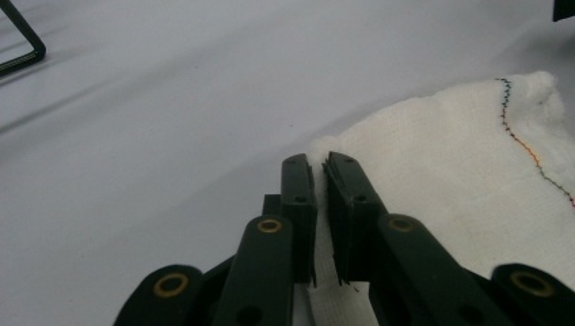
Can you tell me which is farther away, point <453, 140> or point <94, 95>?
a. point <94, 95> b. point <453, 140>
a
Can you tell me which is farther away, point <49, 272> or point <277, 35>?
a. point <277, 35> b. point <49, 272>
a
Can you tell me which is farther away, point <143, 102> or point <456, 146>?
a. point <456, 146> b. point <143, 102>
b
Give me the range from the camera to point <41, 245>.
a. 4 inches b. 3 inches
a
